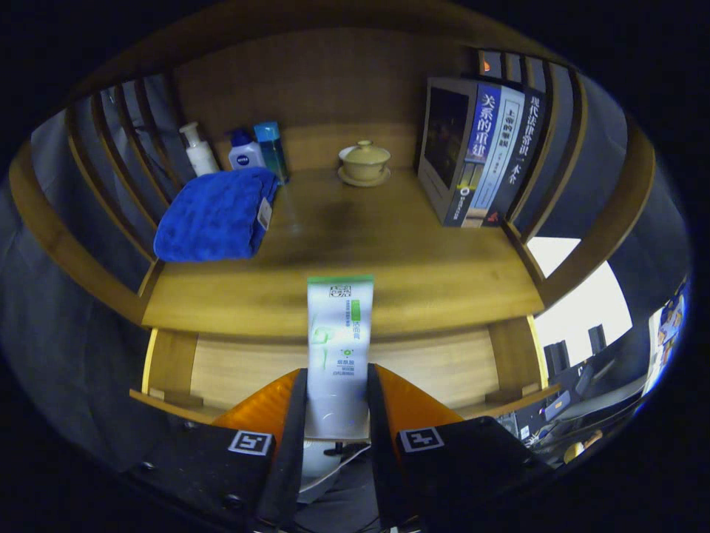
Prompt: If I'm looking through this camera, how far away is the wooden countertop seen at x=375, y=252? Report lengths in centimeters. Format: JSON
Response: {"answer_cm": 31.4}

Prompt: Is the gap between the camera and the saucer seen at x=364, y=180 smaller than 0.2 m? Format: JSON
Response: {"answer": false}

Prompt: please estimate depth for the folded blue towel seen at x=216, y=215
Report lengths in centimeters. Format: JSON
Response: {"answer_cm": 30.1}

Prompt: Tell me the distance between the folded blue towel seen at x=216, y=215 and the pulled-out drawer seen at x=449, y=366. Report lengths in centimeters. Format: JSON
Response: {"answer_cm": 43.4}

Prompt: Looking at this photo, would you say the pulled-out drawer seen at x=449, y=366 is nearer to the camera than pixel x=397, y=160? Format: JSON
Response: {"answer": true}

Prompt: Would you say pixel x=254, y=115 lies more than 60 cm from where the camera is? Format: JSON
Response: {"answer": false}

